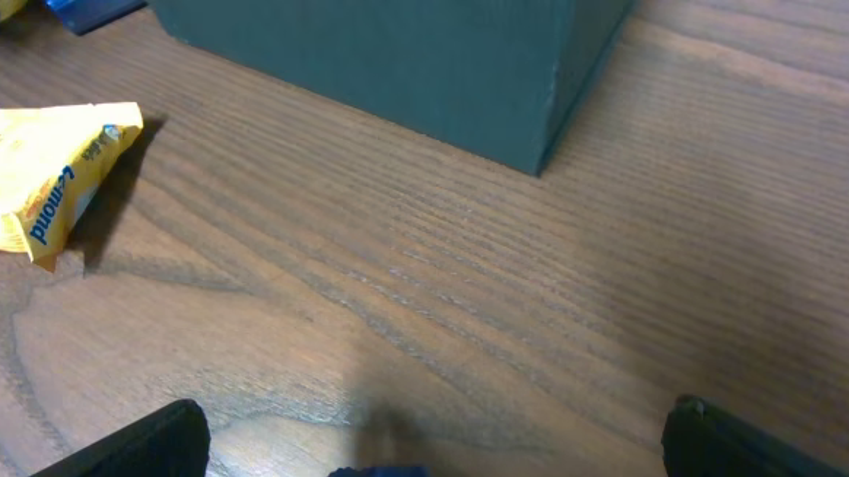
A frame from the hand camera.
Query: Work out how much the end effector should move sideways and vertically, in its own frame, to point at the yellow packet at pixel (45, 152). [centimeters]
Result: 14.5 centimeters left and 3.5 centimeters up
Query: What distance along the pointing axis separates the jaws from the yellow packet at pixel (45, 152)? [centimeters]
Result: 10.3 centimeters
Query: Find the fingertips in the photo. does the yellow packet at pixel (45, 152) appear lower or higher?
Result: higher
